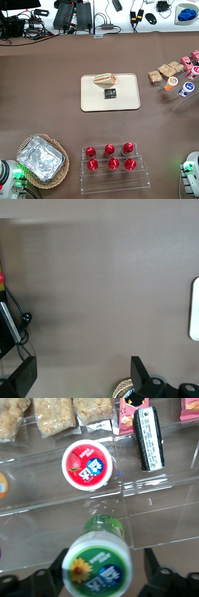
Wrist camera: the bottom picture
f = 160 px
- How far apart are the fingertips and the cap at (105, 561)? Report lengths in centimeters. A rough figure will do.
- about 3 centimeters
